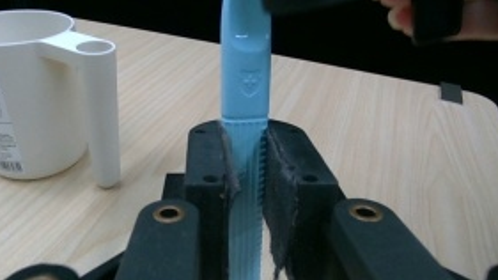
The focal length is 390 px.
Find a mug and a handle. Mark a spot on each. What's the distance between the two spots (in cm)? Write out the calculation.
Mug: pixel (34, 68), depth: about 21.6 cm
Handle: pixel (85, 52), depth: about 21.1 cm
Offset in the image plane: about 3.2 cm
Depth offset = 21.6 - 21.1 = 0.5 cm
Distance = sqrt(offset in the image plane^2 + depth offset^2) = sqrt(3.2^2 + 0.5^2) = 3.2 cm
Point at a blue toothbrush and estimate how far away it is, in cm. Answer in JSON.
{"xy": [245, 18], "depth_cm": 7.8}
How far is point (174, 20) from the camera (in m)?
0.97
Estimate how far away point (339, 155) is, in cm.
30.3
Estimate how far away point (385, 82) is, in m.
0.42
